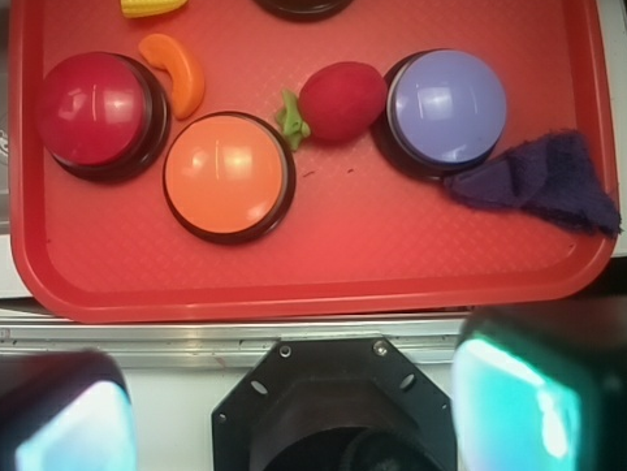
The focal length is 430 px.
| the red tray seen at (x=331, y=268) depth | 296 millimetres |
